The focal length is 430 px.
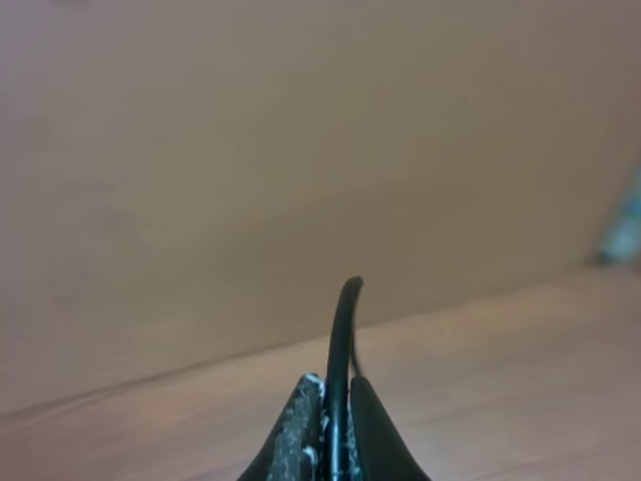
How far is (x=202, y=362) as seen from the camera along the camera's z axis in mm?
689

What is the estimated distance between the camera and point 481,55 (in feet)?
1.402

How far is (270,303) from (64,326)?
26.5cm

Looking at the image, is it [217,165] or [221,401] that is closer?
[217,165]

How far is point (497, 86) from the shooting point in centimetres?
45.5

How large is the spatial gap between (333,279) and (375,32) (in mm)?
337

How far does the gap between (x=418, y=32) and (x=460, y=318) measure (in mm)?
449

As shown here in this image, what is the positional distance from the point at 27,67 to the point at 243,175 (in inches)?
8.03

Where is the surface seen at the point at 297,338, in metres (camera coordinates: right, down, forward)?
(-0.036, 0.157, 0.697)

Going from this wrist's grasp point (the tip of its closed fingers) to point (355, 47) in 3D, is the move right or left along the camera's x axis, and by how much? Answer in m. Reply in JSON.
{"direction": "right", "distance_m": 0.028}

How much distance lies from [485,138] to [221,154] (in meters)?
0.303

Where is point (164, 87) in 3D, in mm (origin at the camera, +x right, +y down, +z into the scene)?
(-138, -137, 393)

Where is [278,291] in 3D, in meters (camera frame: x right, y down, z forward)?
(-0.058, 0.072, 0.615)

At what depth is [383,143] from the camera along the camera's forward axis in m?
0.480

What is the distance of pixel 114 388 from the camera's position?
26.88 inches

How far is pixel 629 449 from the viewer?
51.8 cm

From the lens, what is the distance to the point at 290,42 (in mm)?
385

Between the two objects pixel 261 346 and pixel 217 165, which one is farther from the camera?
pixel 261 346

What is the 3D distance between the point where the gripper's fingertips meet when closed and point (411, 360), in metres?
0.585

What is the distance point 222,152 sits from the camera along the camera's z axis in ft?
1.476

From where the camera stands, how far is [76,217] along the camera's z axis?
469mm

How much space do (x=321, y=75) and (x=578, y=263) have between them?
0.582 m

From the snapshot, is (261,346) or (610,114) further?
(261,346)

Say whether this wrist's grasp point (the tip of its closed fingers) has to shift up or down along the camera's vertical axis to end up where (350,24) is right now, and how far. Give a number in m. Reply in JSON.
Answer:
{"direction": "up", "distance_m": 0.227}

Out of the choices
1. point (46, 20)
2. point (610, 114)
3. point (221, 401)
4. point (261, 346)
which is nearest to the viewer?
point (46, 20)

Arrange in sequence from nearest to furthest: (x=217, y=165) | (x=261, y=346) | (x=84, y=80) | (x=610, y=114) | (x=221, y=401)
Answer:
1. (x=84, y=80)
2. (x=217, y=165)
3. (x=610, y=114)
4. (x=221, y=401)
5. (x=261, y=346)

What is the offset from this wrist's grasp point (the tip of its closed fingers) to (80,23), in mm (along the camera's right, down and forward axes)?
(-192, -204, 251)
